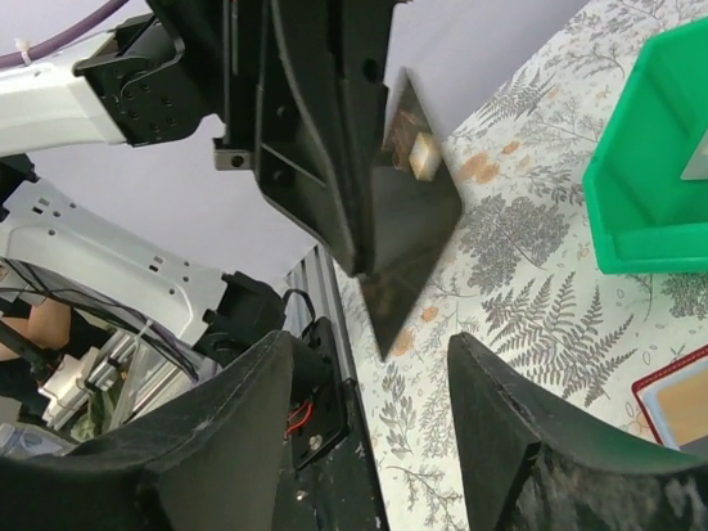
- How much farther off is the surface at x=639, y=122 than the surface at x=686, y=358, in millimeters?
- 72 mm
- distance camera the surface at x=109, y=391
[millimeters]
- 1297 mm
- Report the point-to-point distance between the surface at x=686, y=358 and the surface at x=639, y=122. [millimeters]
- 171 mm
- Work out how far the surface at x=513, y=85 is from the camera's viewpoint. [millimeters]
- 711 mm
